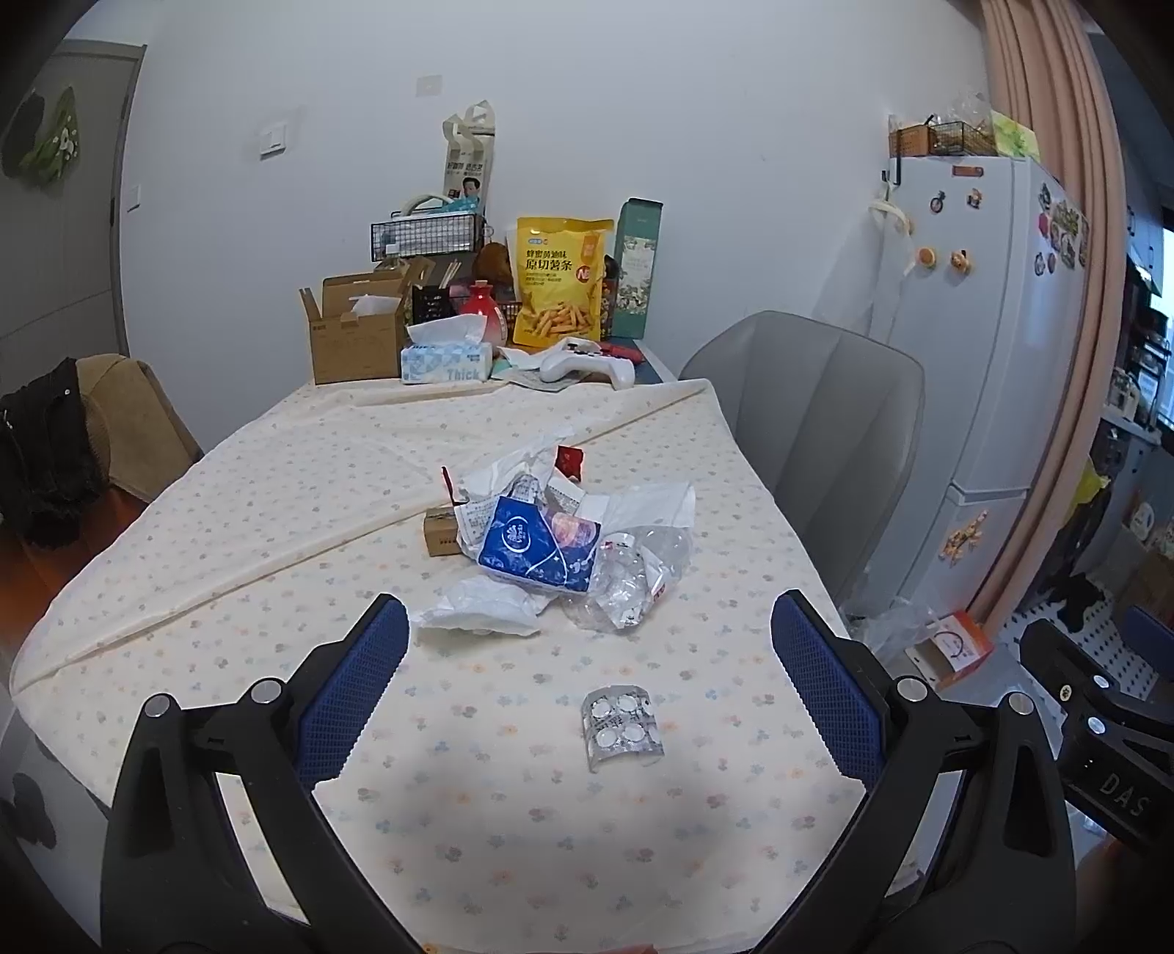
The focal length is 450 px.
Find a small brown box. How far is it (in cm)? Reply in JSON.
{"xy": [443, 531], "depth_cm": 33.4}
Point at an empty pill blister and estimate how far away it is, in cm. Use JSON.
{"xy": [621, 726], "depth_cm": 20.0}
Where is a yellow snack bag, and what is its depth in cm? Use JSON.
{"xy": [559, 282], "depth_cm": 89.0}
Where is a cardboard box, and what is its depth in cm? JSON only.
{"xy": [360, 329], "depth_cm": 65.9}
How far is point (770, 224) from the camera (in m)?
1.04
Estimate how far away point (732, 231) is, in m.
1.05
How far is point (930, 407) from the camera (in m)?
0.93
